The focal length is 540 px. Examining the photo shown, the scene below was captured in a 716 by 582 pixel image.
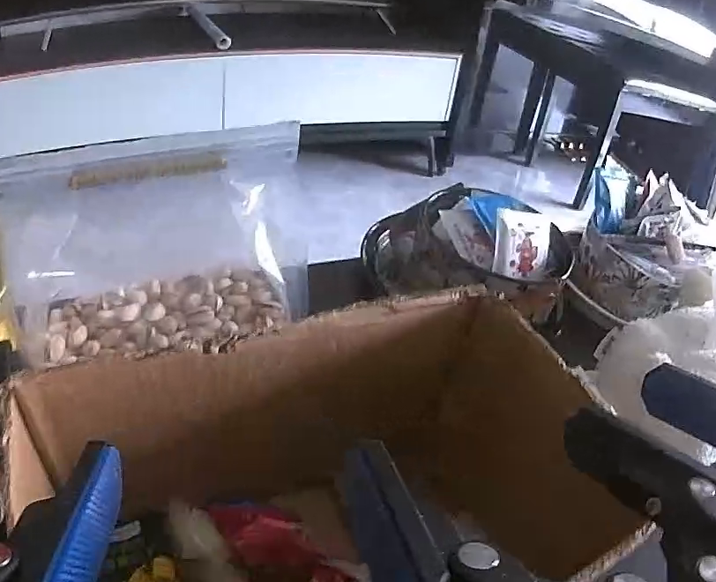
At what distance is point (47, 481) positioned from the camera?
0.198 metres

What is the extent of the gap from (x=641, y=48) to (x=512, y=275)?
1.648m

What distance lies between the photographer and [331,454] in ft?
1.026

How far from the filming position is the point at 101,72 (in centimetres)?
101.2

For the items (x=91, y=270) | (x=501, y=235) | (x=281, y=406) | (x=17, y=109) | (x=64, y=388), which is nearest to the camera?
(x=64, y=388)

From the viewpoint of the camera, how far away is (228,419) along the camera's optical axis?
24.6 centimetres

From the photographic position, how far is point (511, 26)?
176.6cm

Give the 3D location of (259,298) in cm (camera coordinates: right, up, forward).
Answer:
(-7.2, -0.5, 39.3)

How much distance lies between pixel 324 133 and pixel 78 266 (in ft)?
3.757

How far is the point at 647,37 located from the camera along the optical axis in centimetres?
149.1

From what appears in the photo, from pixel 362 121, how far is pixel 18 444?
4.436 ft

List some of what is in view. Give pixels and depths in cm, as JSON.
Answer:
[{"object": "open cardboard box", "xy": [302, 414], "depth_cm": 27.1}]

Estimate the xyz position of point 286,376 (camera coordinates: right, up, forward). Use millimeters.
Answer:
(-32, -39, 245)

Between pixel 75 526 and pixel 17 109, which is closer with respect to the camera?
pixel 75 526

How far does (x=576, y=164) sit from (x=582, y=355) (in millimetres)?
1742

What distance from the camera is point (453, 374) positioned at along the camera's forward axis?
31.0cm

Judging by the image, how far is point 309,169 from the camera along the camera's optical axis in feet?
4.925

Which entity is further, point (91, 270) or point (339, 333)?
point (91, 270)
